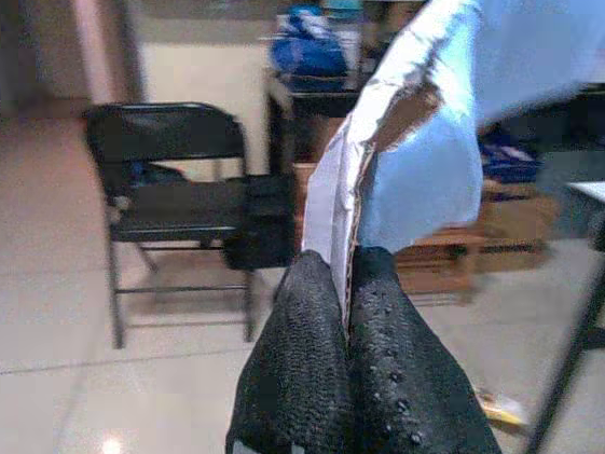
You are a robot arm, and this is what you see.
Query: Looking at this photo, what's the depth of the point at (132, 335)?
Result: In this image, the depth of the point at (132, 335) is roughly 123.9 centimeters.
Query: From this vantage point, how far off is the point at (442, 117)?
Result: Along the camera's viewing axis, the point at (442, 117) is 9.6 centimeters out.
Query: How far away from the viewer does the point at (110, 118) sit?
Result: Relative to the camera, the point at (110, 118) sits at a depth of 98.4 centimeters.
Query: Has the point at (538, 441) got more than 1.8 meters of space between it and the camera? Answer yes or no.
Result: no
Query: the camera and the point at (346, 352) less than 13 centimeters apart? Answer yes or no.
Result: yes
